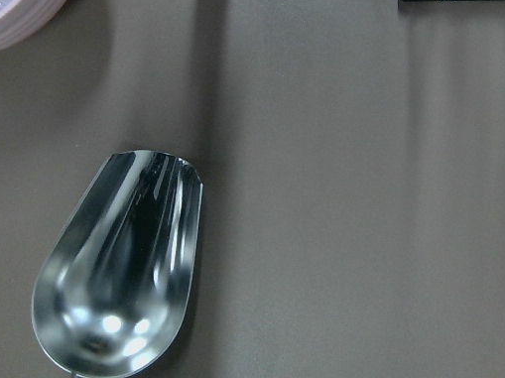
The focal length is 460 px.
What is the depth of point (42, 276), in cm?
29.9
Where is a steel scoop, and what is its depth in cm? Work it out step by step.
Pixel: (122, 264)
Edges: (62, 231), (188, 301)
Span in the image = √((188 − 62)² + (301 − 231)²) = 144 px
True span ≈ 9.6 cm
Distance from the camera = focal length × true span / span in the image = 460 × 9.6 / 144 = 30.7 cm
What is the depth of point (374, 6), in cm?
34.9
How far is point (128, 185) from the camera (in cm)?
31.8
